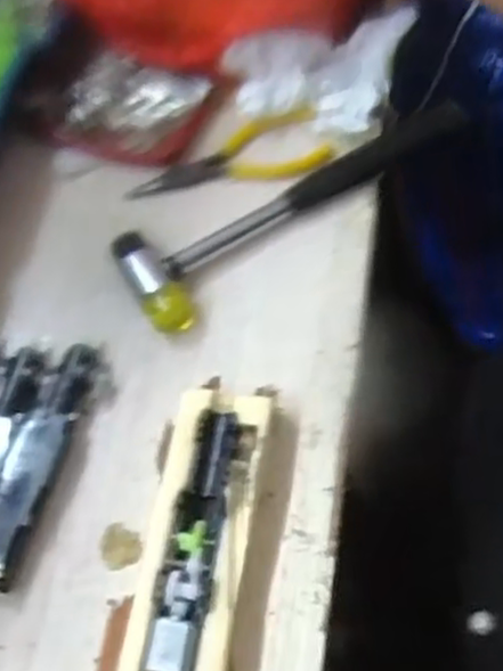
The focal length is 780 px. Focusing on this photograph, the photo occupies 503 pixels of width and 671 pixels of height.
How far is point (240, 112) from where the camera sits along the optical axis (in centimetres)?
48.2

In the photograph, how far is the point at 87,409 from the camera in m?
0.427

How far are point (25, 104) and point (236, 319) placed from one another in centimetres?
21.8

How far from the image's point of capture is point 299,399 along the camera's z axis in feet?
1.387

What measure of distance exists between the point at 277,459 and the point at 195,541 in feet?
0.193

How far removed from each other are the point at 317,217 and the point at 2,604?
26.0cm

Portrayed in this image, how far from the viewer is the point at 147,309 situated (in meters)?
0.434

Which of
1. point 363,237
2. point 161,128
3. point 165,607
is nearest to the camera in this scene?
point 165,607

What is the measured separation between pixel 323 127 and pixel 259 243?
0.091 meters

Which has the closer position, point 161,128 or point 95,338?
point 95,338

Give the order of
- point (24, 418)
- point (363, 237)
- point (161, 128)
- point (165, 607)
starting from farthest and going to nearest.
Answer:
point (161, 128), point (363, 237), point (24, 418), point (165, 607)

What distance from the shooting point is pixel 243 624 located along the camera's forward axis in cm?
37.8

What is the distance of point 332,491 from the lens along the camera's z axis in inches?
15.70

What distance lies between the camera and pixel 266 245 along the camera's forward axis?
0.460 meters

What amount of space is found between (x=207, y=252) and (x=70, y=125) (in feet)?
0.484

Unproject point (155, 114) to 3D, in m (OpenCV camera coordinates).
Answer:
(-0.066, -0.151, 0.516)

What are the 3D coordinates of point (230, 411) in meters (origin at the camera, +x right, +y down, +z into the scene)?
(-0.010, 0.036, 0.400)

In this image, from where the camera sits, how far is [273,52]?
48.9 centimetres

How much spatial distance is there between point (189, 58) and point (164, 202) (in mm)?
99

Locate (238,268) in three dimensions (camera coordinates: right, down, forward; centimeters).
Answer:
(-0.7, -4.1, 45.7)

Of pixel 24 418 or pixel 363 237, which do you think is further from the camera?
pixel 363 237

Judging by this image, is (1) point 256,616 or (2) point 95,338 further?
(2) point 95,338

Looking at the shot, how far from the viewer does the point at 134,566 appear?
393mm
